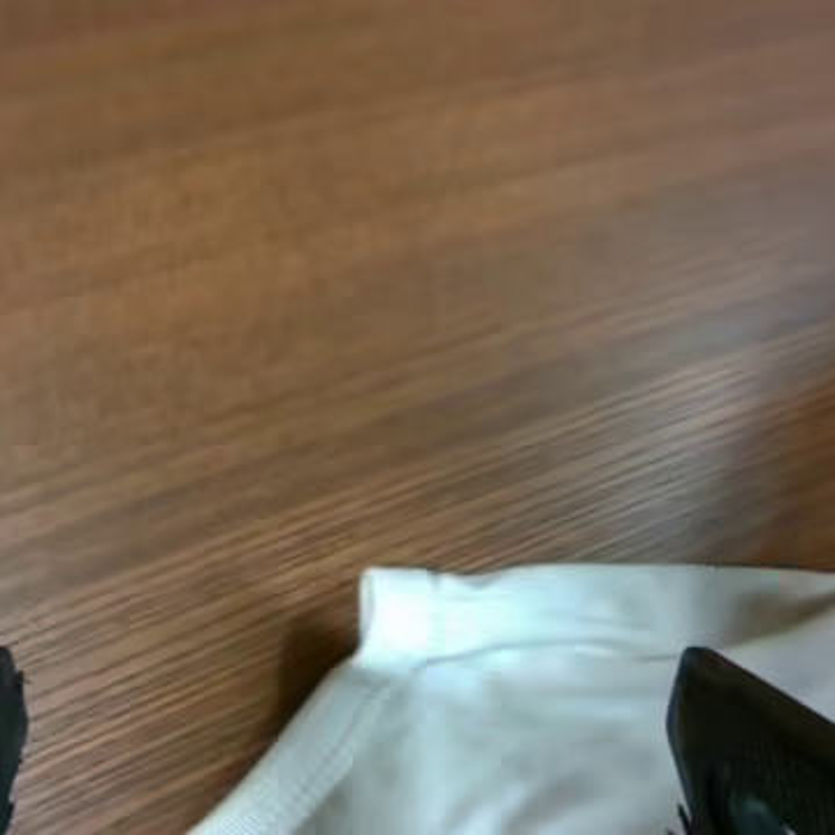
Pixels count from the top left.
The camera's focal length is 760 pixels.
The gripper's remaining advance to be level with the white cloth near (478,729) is 4.8 centimetres.
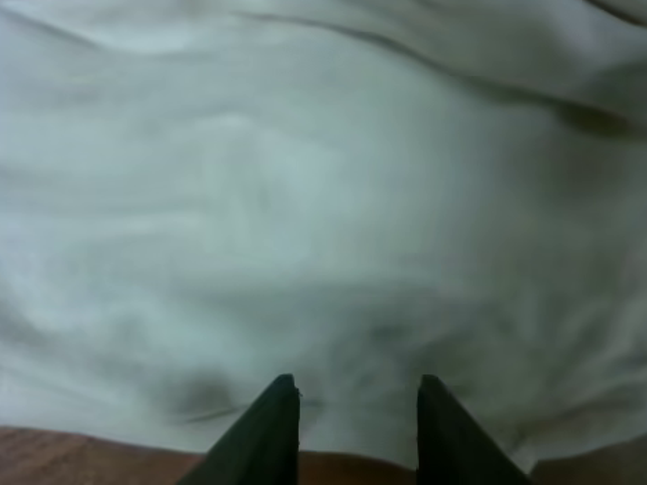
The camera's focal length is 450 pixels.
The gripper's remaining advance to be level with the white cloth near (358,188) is 3.6 centimetres.
